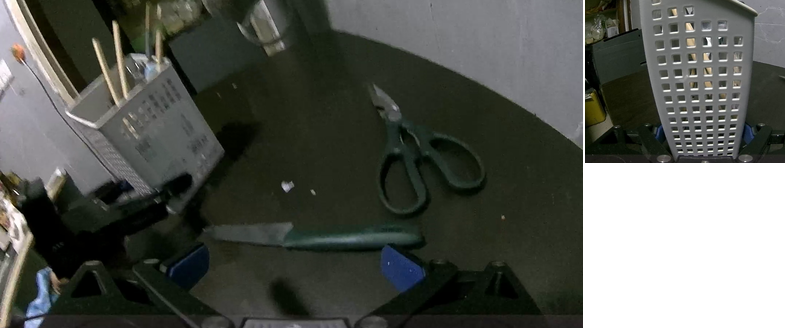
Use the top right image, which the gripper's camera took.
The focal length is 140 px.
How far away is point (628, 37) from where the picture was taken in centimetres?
93.8

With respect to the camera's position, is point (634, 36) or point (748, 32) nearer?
point (748, 32)

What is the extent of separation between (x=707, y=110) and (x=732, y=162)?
1.56 inches

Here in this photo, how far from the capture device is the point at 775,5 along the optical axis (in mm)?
322

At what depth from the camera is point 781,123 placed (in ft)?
0.515

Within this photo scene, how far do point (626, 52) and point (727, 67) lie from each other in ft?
3.350

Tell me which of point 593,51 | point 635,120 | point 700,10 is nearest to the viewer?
point 700,10

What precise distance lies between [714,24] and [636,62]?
3.479 feet

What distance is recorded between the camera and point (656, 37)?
0.070m

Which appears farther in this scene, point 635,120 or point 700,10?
point 635,120

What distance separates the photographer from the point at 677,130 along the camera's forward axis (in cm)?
9.4

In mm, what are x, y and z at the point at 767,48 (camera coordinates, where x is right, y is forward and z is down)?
(273, 400, -111)

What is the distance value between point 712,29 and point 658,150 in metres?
0.068

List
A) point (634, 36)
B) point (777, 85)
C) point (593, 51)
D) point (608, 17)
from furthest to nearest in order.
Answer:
point (608, 17) → point (634, 36) → point (593, 51) → point (777, 85)

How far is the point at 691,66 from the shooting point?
7.5cm

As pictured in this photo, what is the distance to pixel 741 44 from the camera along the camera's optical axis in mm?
67

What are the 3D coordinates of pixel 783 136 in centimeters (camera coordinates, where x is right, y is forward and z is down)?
(6.8, 7.4, 3.9)

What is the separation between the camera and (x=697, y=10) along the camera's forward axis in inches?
2.51

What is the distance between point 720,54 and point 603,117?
1.583 m

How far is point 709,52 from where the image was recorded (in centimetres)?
7.1

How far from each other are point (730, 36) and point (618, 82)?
40.2cm

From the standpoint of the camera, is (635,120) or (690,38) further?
(635,120)

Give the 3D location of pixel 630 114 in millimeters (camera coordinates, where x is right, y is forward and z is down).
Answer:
(-100, 235, 57)
